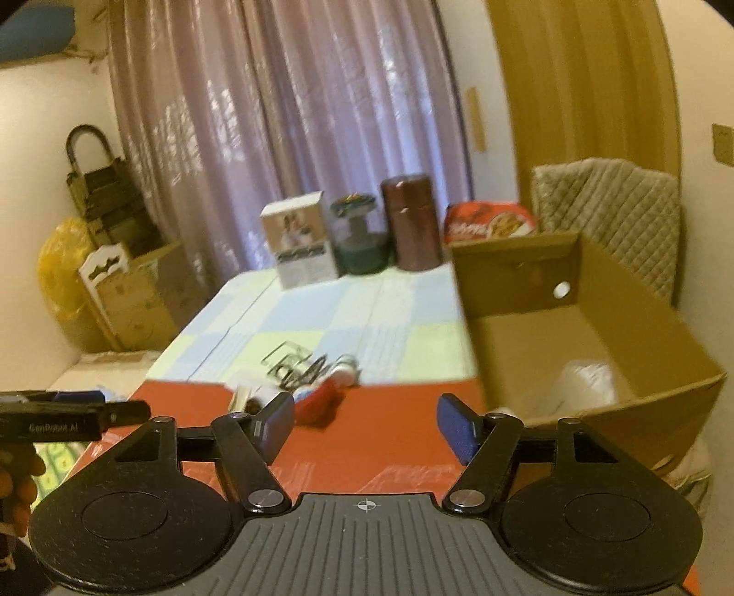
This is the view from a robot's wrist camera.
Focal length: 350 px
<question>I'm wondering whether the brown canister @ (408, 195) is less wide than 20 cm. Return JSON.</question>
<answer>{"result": true}</answer>
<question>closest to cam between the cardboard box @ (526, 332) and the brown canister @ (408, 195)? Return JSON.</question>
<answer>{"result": "cardboard box"}</answer>
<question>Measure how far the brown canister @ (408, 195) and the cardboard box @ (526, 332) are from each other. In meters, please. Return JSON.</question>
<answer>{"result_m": 0.347}</answer>
